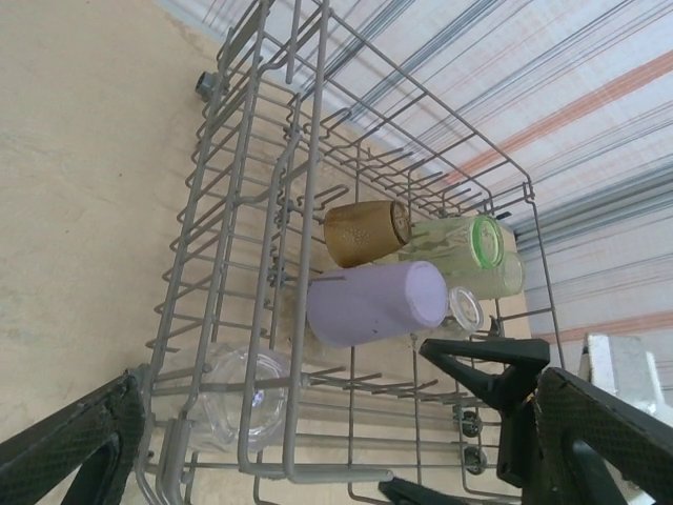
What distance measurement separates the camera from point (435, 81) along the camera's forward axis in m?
0.63

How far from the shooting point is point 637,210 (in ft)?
2.71

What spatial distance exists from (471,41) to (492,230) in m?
0.29

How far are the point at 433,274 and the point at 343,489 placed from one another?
25.8 centimetres

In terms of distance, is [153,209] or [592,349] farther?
[153,209]

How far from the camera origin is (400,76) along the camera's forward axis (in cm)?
62.0

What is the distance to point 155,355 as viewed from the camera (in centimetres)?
29.1

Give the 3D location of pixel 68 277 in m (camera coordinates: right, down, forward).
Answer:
(-0.219, 0.023, 0.337)

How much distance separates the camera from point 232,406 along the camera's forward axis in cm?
25.1

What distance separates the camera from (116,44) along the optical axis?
0.43m

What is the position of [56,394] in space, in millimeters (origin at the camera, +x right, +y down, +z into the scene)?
(-209, 109, 307)

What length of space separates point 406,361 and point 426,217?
0.843 feet

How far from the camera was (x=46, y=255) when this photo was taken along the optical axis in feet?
1.09

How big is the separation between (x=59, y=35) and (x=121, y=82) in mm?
65

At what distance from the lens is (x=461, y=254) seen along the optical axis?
1.473 feet

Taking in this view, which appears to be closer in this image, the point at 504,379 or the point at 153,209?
the point at 504,379

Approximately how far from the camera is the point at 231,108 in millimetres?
355

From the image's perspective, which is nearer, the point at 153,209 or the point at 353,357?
the point at 153,209

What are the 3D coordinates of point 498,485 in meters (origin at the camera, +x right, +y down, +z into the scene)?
(0.253, 0.358, 0.616)

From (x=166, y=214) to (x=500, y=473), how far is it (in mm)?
361

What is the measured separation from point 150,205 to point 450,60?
463 mm

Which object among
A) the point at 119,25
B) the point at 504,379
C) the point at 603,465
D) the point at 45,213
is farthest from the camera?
the point at 119,25

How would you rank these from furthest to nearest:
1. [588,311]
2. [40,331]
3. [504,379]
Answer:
1. [588,311]
2. [40,331]
3. [504,379]
